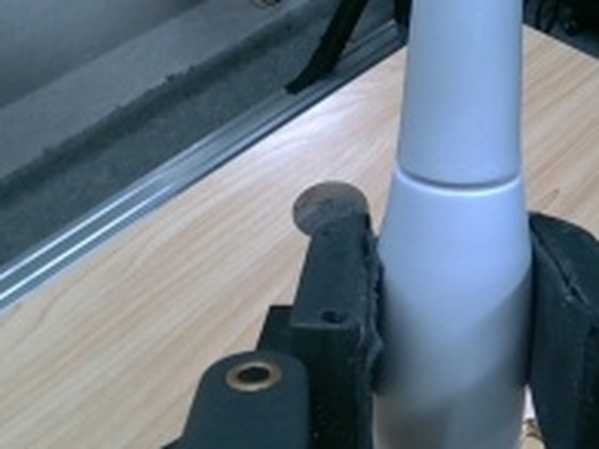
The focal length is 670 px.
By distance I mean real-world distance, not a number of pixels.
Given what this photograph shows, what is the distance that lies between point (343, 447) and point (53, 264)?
1.251 m

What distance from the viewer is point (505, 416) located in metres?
0.096

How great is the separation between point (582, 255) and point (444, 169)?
2.3cm

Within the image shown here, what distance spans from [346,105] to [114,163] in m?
0.982

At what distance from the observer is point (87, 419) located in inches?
14.28

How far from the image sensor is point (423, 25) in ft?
0.273

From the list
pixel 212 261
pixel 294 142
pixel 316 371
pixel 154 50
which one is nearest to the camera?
pixel 316 371

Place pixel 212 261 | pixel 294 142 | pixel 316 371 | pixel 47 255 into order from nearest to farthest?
pixel 316 371, pixel 212 261, pixel 294 142, pixel 47 255

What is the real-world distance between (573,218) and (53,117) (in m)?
1.287

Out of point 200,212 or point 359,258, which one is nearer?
point 359,258

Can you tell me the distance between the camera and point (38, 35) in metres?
1.675

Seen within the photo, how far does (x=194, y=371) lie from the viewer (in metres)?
0.372

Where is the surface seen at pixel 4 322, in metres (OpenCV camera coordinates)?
(-0.171, 0.058, 0.411)

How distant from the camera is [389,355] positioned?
9.5 cm

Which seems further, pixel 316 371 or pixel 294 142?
pixel 294 142

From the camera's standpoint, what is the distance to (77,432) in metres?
0.359

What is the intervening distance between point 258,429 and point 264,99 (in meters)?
1.407

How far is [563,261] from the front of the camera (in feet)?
0.281

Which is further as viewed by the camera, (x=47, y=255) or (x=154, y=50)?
(x=154, y=50)

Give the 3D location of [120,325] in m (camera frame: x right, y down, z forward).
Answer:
(-0.102, 0.058, 0.398)

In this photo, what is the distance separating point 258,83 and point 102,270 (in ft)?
3.598

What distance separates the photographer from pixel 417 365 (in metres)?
0.092

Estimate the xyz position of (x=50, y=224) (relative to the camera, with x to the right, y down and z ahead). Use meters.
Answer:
(-0.463, 0.001, 1.311)
